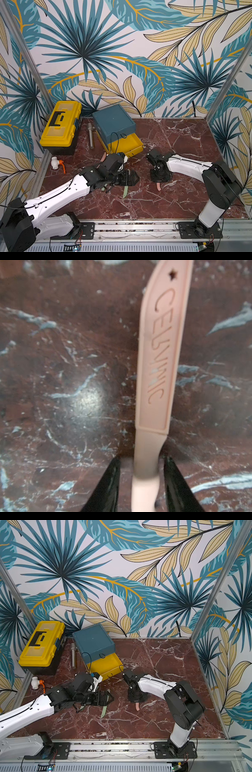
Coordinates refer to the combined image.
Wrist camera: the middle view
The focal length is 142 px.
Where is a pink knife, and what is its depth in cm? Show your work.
Location: (159, 358)
Edge pixels: (136, 382), (174, 387)
Span in pixels = √((174 - 136)² + (387 - 382)²) = 38 px
True span ≈ 2.0 cm
Distance from the camera = focal length × true span / span in pixels = 142 × 2.0 / 38 = 7.5 cm
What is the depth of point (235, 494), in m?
0.11
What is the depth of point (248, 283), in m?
0.06
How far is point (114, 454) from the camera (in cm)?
9.6
